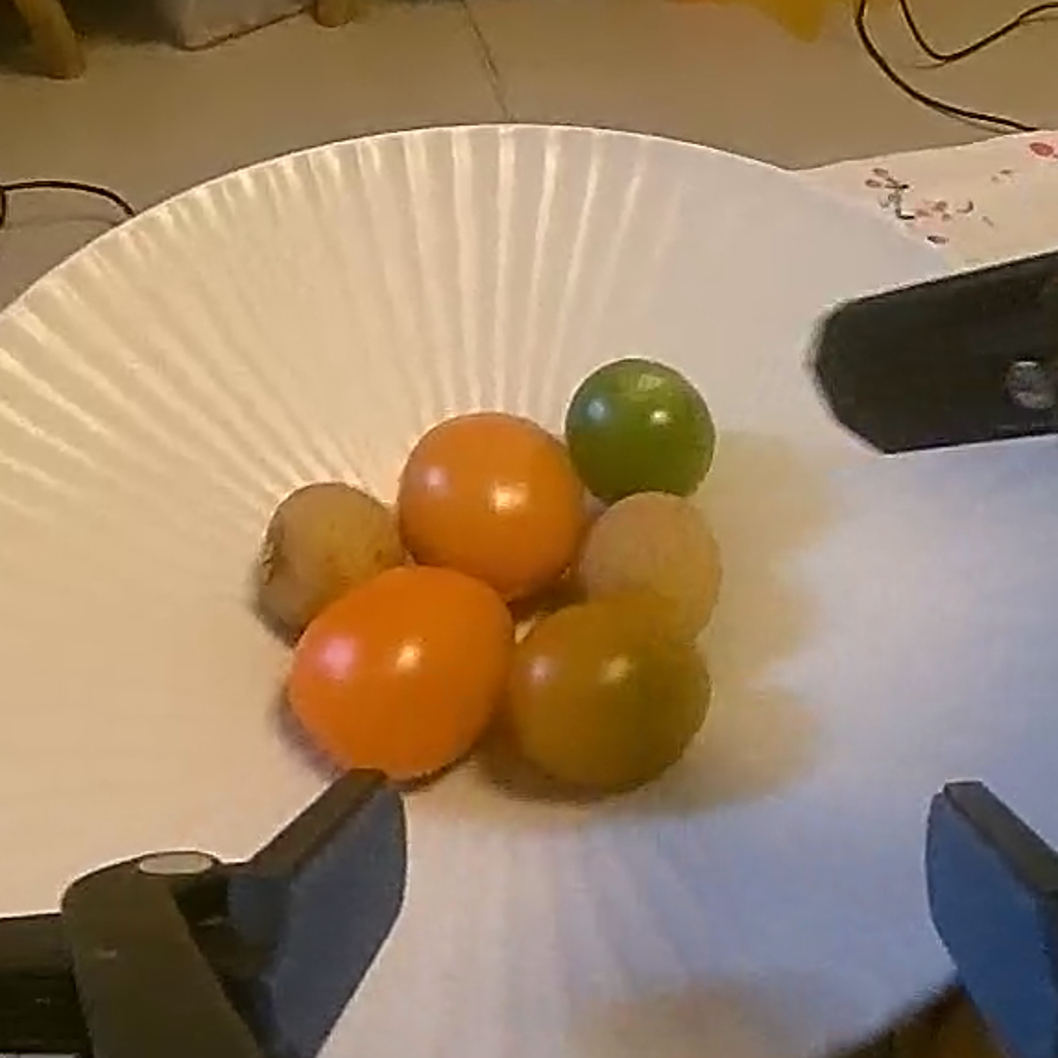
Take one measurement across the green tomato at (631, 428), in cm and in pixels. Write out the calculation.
True span ≈ 2.6 cm
Endpoints: (565, 434), (712, 422)
Apparent span = √((712 - 565)² + (434 - 422)²) = 147 px
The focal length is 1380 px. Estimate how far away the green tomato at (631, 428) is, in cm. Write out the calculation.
Distance = focal length · true span / apparent span = 1380 · 2.6 / 147 = 24.4 cm
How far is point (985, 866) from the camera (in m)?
0.12
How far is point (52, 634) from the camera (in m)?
0.21
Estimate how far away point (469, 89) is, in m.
0.97
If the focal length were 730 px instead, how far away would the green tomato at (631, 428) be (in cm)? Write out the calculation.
Distance = focal length · true span / apparent span = 730 · 2.6 / 147 = 12.9 cm
